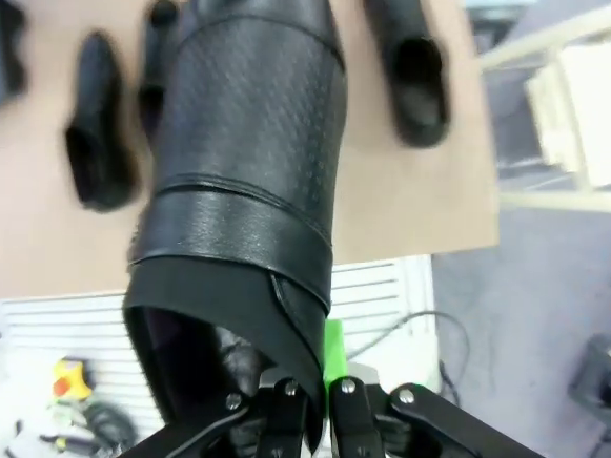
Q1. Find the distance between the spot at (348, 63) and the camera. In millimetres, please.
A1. approx. 455 mm

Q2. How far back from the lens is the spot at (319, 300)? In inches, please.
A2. approx. 4.5 in

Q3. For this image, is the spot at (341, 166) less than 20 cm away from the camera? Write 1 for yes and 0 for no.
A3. 0

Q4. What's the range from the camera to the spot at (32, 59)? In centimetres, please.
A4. approx. 47.7 cm

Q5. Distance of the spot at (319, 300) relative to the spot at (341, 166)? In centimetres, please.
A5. approx. 38.4 cm

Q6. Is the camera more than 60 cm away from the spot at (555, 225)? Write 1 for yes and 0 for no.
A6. 1

